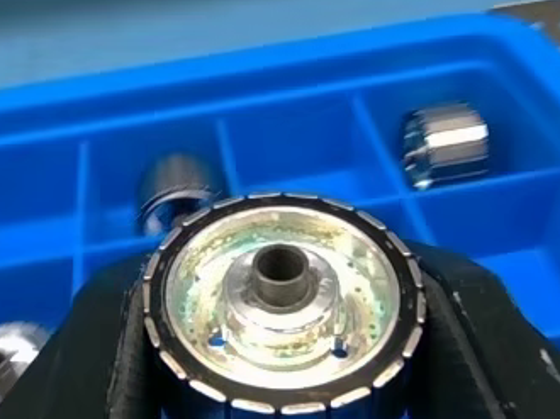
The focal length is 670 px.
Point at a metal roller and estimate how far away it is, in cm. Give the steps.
Location: (282, 299)
Edge pixels: (162, 372), (425, 305)
Apparent span = √((425 - 162)² + (372 - 305)²) = 271 px
Actual span ≈ 3.4 cm
Depth = focal length × actual span / apparent span = 670 × 3.4 / 271 = 8.4 cm
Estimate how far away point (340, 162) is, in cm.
25.5
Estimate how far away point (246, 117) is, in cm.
24.2
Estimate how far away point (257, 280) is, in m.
0.087
